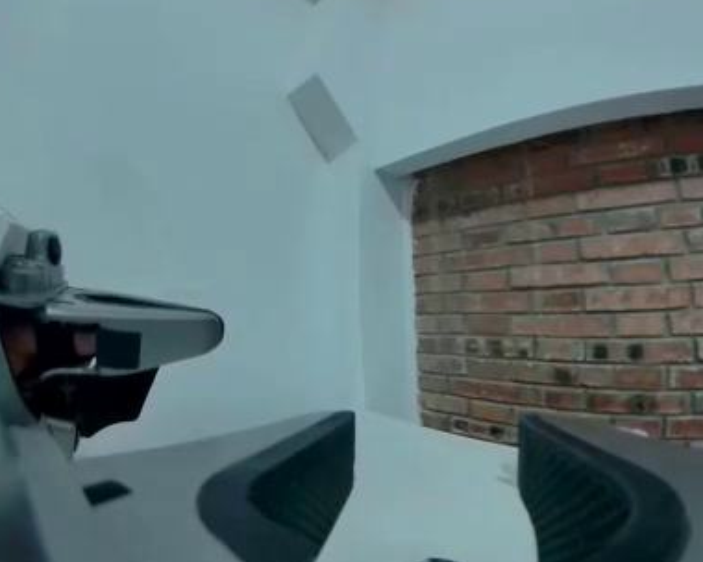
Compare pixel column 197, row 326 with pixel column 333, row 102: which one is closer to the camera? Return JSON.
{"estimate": "pixel column 197, row 326"}
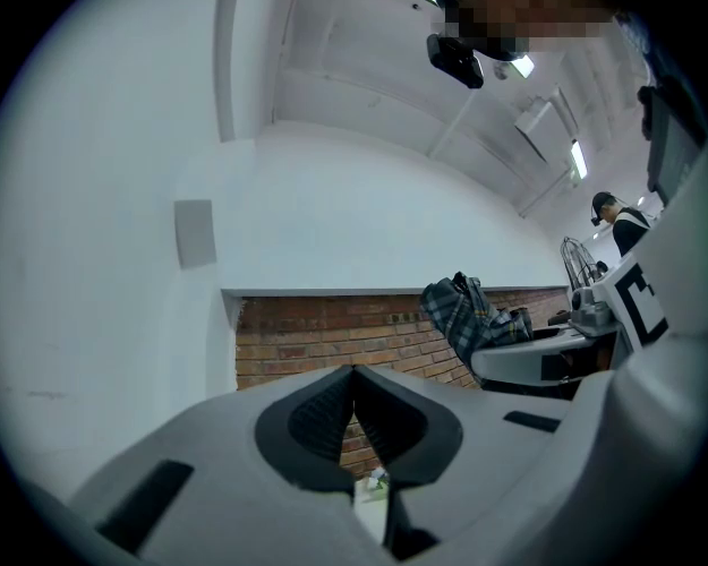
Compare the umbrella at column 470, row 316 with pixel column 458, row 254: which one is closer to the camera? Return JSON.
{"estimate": "umbrella at column 470, row 316"}
